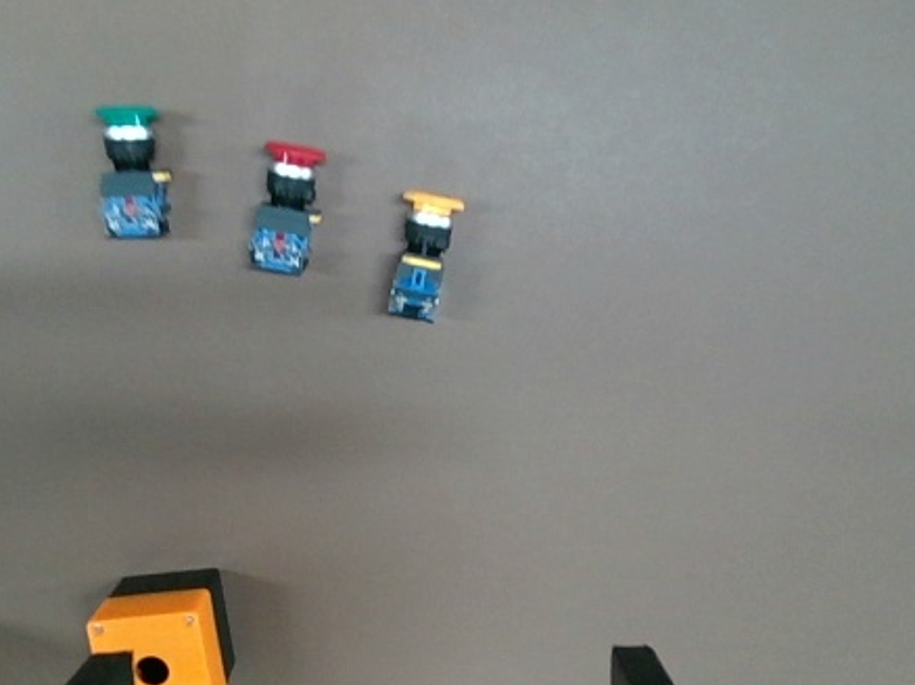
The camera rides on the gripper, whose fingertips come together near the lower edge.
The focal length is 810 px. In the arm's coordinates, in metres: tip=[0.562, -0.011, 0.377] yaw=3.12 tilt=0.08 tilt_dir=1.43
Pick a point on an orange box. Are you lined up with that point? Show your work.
Orange box: at (159, 617)
Where the gripper would land: (409, 346)
Gap right in the picture ≈ -0.163 m
Gap up in the picture ≈ -0.163 m
Picture right, in the arm's axes = (cos(yaw), sin(yaw)) = (cos(3.12), sin(3.12)) = (-1.000, 0.022)
Picture up, in the arm's axes = (-sin(yaw), cos(yaw)) = (-0.022, -1.000)
Move = gap right * picture right + gap up * picture up = -0.163 * (-1.000, 0.022) + (-0.163) * (-0.022, -1.000) = (0.167, 0.159) m
New position = tip + move = (0.562, -0.011) + (0.167, 0.159) = (0.729, 0.148) m
Length of the move = sqrt(0.167^2 + 0.159^2) = 0.231 m
Lined up (within 0.02 m)? 0.231 >= 0.02, so no
